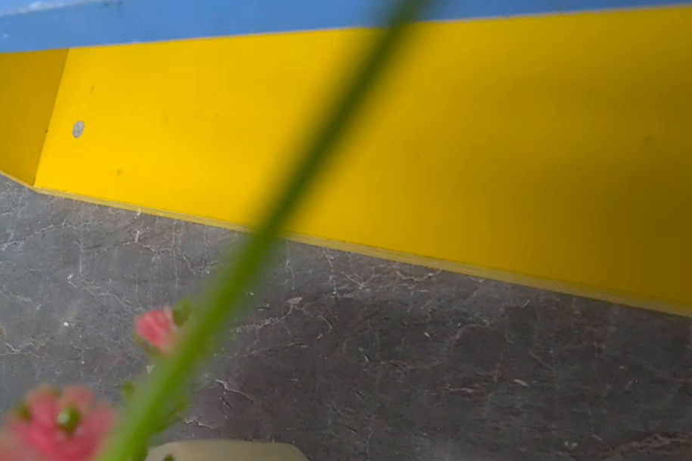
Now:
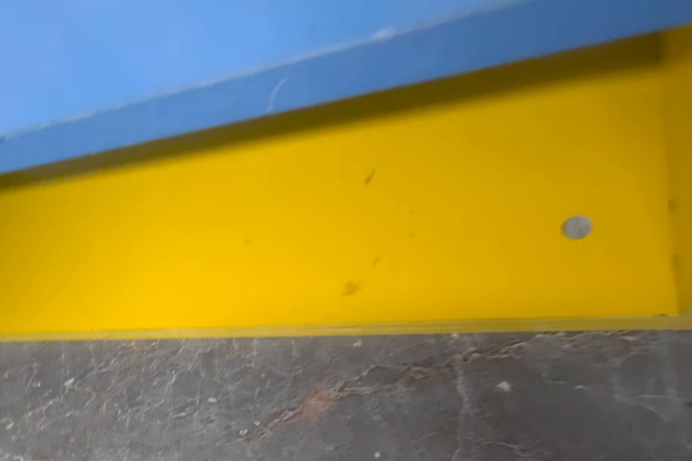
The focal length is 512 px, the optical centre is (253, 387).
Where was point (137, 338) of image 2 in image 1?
[406, 261]
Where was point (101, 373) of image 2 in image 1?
[343, 300]
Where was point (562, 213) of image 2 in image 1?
out of view
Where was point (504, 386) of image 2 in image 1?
out of view
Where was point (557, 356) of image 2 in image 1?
out of view
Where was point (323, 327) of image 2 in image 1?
out of view
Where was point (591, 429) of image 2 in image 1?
out of view
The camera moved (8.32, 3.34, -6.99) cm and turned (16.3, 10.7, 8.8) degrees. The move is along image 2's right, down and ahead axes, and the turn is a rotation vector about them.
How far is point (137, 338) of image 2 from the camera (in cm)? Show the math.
In image 1: (406, 261)
Lens distortion: small, but non-square pixels can throw off triangulation
Depth ≈ 28.6 cm
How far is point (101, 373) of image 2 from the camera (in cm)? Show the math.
In image 1: (343, 300)
Lens distortion: small
With the camera's turn undone = (343, 300) rotated by (-16.3, -10.7, -8.8) degrees = (243, 442)
Parallax in x = 243 - 101 = 142 px
Pixels from centre = 243 - 253 = -10 px
Depth = (focal length * move right - pixels from centre * move ahead) / parallax = (512 * 8.32 - (-10) * (-6.99)) / 142 = (4259.84 - 69.9) / 142 = 4189.94 / 142 = 29.5 cm
